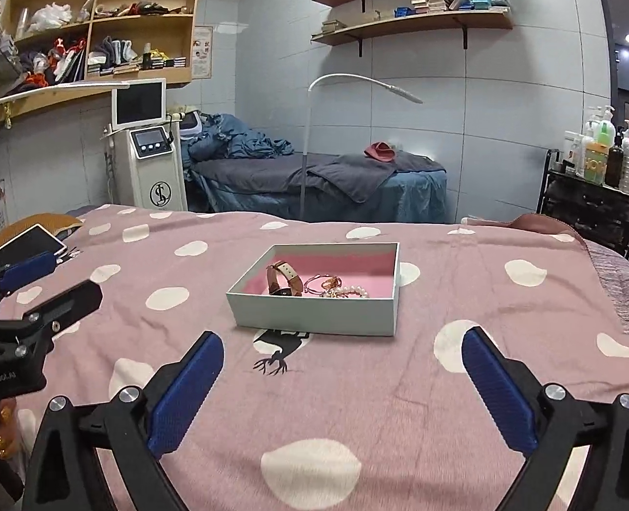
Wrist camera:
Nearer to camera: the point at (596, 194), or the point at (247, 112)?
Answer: the point at (596, 194)
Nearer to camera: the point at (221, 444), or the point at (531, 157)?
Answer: the point at (221, 444)
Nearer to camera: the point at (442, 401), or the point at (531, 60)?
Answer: the point at (442, 401)
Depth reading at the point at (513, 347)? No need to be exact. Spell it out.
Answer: twenty-four centimetres
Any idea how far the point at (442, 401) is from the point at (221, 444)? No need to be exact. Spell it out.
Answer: eighteen centimetres
